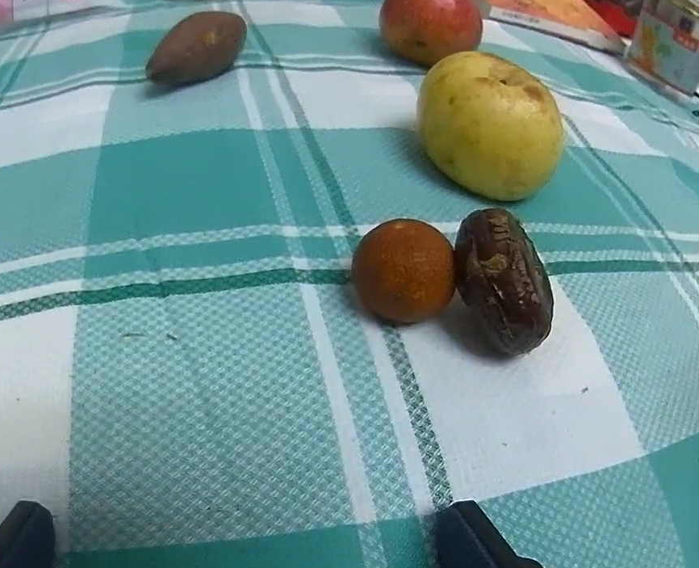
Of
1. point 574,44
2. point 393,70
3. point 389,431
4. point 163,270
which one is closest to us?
point 389,431

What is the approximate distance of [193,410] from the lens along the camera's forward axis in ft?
0.393

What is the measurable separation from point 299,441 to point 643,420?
0.116 metres

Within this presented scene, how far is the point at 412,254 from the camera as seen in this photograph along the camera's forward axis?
138mm

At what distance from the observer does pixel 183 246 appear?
16.1 centimetres

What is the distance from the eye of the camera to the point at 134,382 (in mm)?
122

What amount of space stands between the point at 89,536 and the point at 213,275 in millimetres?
88

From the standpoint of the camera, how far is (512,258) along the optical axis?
130 mm

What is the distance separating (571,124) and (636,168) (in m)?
0.050

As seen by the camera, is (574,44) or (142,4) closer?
(142,4)

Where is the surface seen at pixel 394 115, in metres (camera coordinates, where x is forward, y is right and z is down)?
(0.250, 0.026, -0.087)

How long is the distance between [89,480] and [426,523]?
84mm

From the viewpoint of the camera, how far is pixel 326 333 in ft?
0.474

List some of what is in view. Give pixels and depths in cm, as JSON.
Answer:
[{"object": "red apple", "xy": [429, 17], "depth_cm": 27.6}, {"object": "brown elongated fruit", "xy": [198, 49], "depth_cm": 23.8}, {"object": "yellow fruit", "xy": [489, 122], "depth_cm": 18.2}, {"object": "dark wrinkled fruit", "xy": [506, 292], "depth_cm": 13.0}, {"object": "green-and-white checked tablecloth", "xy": [165, 402], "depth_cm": 12.0}, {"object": "small orange", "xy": [404, 272], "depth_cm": 13.8}]

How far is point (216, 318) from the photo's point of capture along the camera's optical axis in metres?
0.141

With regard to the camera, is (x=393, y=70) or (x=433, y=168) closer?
(x=433, y=168)

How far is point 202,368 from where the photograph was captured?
0.129m

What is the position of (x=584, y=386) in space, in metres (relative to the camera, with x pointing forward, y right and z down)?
(0.148, 0.078, 0.029)
